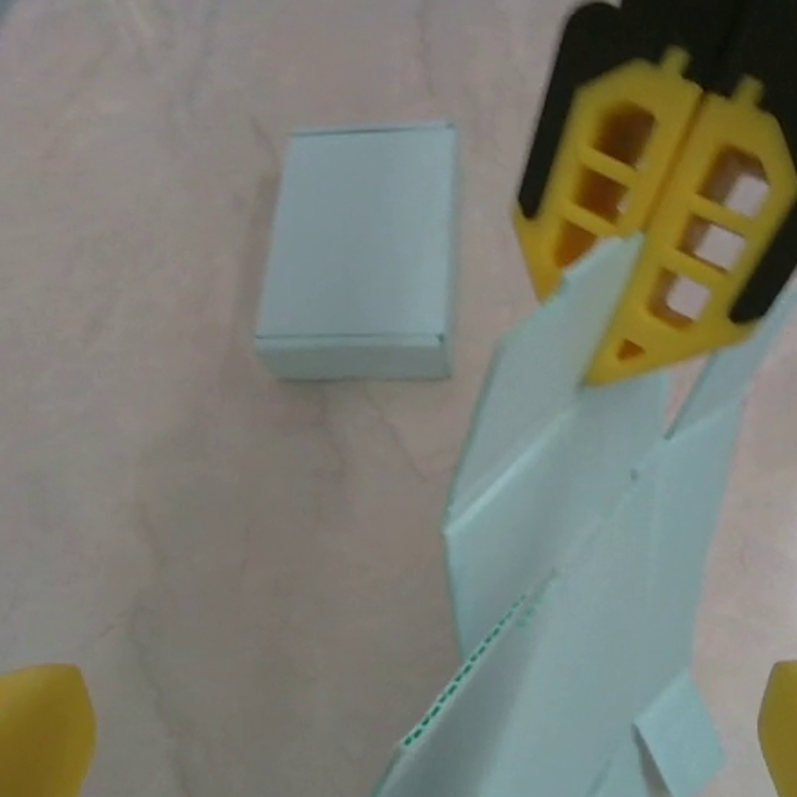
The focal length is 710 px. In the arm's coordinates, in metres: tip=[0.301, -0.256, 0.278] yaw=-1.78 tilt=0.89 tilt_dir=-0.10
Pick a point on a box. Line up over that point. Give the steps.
Box: pixel (363, 256)
Where the gripper would land: (454, 718)
Error right in the image ~ -0.060 m
Error up in the image ~ 0.244 m
Image right, in the arm's axes = (cos(yaw), sin(yaw)) = (cos(-1.78), sin(-1.78)) = (-0.208, -0.978)
Image up, in the arm's axes = (-sin(yaw), cos(yaw)) = (0.978, -0.208)
Move = error right * image right + error up * image up = -0.060 * (-0.208, -0.978) + 0.244 * (0.978, -0.208) = (0.251, 0.008) m
New position = tip + move = (0.301, -0.256) + (0.251, 0.008) = (0.552, -0.248) m
Length of the move = sqrt(0.251**2 + 0.008**2) = 0.251 m
Lined up to begin with (within 0.02 m)? 0.251 >= 0.02, so no
